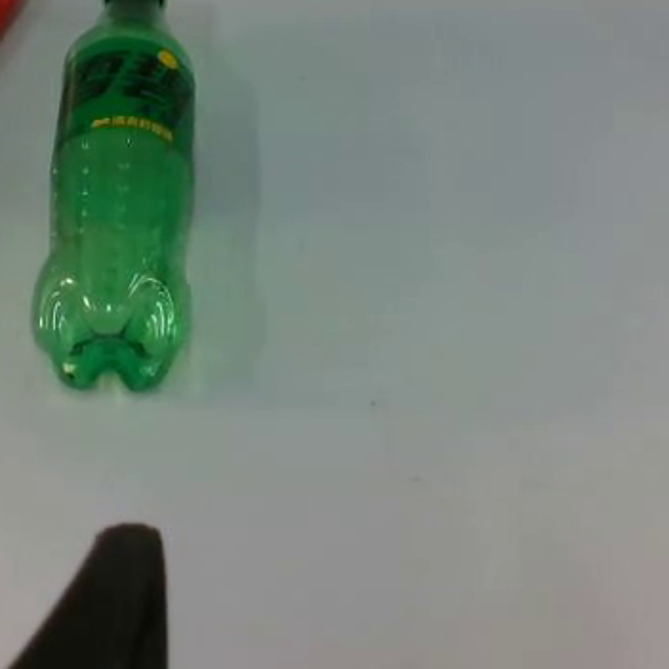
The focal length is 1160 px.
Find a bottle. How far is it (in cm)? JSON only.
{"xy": [113, 300], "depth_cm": 44.1}
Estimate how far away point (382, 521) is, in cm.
42.8
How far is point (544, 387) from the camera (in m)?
0.464
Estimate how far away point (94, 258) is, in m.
0.450
